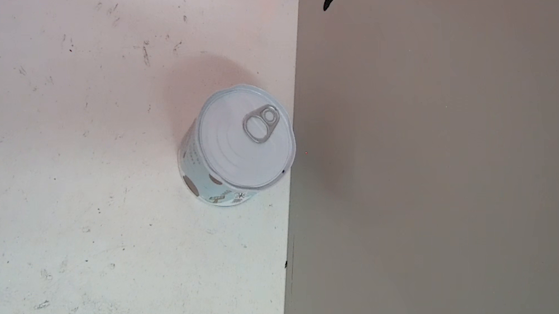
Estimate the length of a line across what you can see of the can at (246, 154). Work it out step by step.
True size ≈ 7.3 cm
Edge pixels: (193, 121), (284, 177)
Size in pixels = √((284 - 193)² + (177 - 121)²) = 107 px
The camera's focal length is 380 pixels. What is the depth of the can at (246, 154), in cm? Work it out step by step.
Depth = focal length × true size / size in pixels = 380 × 7.3 / 107 = 25.9 cm
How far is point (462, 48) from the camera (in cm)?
19.1
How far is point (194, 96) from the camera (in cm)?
32.3
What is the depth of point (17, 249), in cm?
23.7
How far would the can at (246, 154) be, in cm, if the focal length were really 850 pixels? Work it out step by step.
Depth = focal length × true size / size in pixels = 850 × 7.3 / 107 = 58.0 cm
